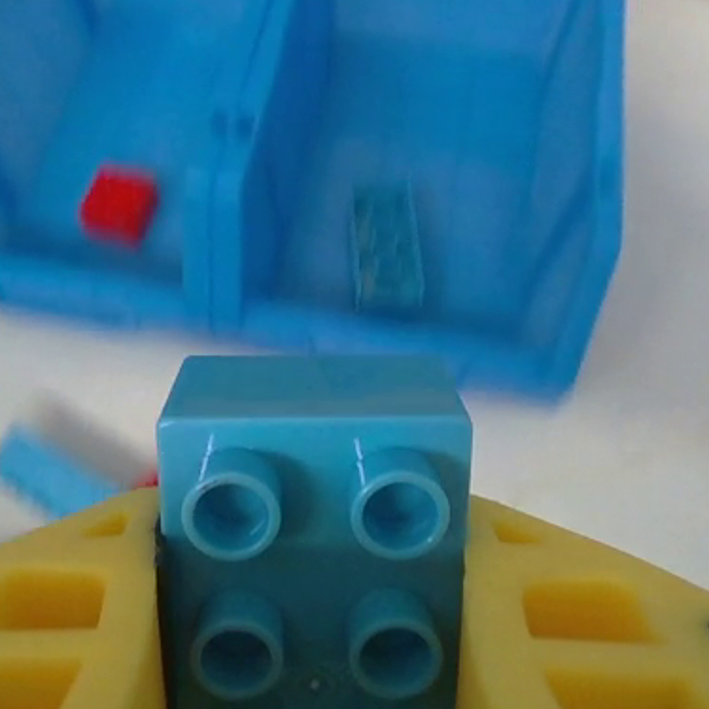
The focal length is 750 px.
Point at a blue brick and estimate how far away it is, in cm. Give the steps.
Position in the image: (314, 473)
Endpoints: (163, 540), (466, 540)
Apparent size = 466 - 163 = 303 px
Actual size: about 3.0 cm
Depth = focal length * actual size / apparent size = 750 * 3.0 / 303 = 7.4 cm
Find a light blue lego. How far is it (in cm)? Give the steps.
Position in the image: (33, 467)
Endpoints: (37, 507), (70, 454)
Apparent size = sqrt((70 - 37)^2 + (507 - 454)^2) = 62 px
Actual size: about 2.6 cm
Depth = focal length * actual size / apparent size = 750 * 2.6 / 62 = 31.5 cm
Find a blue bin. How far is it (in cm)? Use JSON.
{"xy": [280, 33], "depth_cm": 31.9}
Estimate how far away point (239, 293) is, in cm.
30.8
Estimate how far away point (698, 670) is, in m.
0.055
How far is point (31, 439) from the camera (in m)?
0.325
